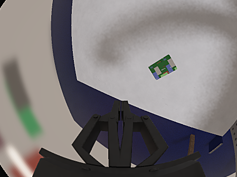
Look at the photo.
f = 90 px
Q: For this image, determine the depth of the card near [162, 67]. [centimetres] Just the number.
A: 26.4
Q: What's the range from the camera to the spot at [190, 109]? [centimetres] Just the number.
A: 25.0
Q: Could you check which is nearer to the camera, the spot at [126, 51] or the spot at [83, 61]?
A: spot at [126, 51]
Q: Next: the spot at [149, 28] or the spot at [104, 36], which is closer to the camera?
A: spot at [149, 28]
Q: Tell me the distance from the camera to the spot at [215, 77]. [centimetres] Just the number.
A: 15.9
